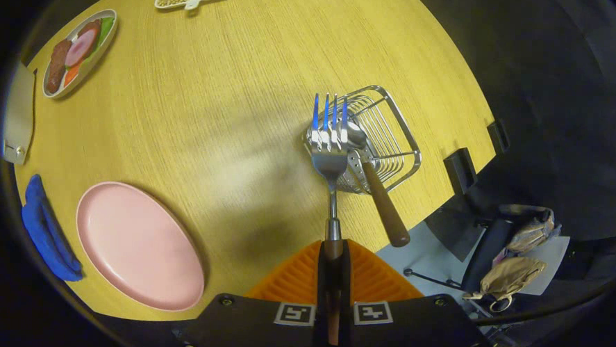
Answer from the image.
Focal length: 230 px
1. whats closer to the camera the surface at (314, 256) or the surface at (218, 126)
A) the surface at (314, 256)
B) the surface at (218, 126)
A
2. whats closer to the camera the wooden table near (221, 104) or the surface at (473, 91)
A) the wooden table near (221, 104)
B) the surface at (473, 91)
A
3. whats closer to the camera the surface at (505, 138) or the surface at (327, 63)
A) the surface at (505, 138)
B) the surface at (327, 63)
B
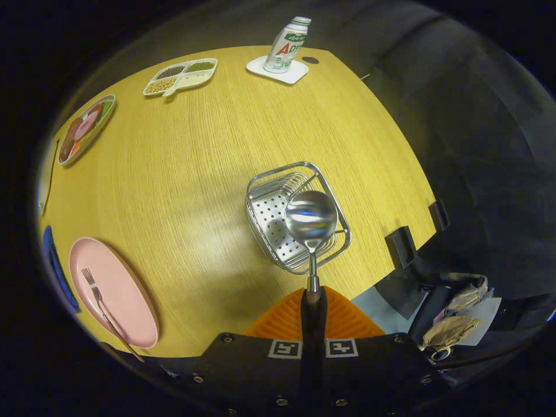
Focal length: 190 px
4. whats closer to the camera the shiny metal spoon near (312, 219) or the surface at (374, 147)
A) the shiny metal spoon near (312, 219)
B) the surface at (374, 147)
A
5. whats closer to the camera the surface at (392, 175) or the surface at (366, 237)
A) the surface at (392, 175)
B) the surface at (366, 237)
B
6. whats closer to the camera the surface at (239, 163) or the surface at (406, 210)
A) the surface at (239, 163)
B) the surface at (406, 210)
A
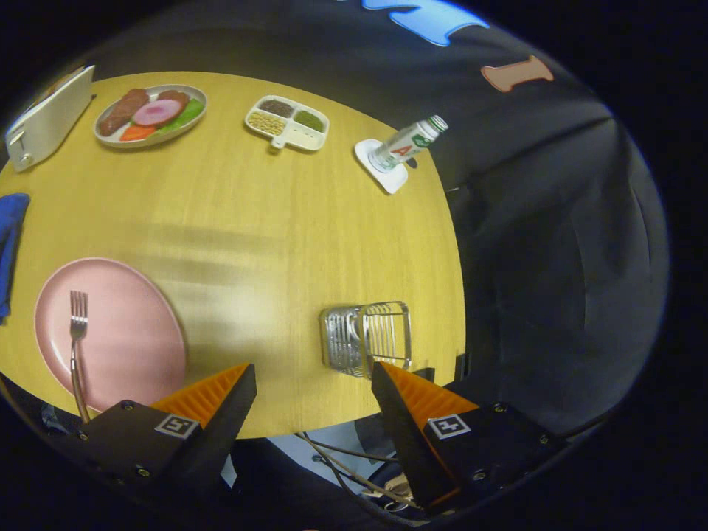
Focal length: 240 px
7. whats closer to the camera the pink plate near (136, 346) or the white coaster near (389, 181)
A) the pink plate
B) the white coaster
A
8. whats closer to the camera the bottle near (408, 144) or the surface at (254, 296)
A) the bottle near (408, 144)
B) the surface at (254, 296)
B
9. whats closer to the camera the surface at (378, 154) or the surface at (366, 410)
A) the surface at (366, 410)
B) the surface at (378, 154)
A
